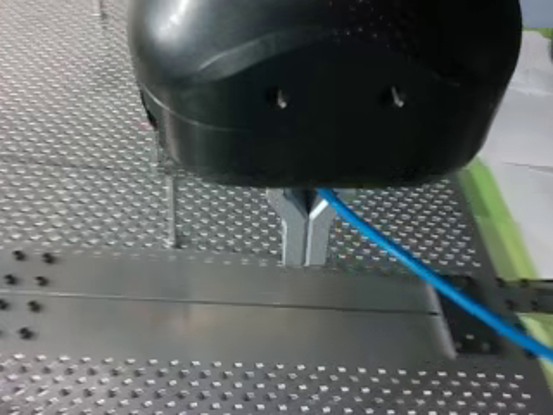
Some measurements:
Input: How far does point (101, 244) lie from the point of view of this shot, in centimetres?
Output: Roughly 57.0cm from the viewpoint.
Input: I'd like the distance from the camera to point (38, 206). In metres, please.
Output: 0.596m, roughly.
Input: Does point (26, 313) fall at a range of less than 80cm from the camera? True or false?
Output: True
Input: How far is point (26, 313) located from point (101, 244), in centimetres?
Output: I'd say 10.5cm.
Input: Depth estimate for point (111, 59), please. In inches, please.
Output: About 32.1in from the camera.
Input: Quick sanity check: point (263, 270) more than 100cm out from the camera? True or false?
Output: False
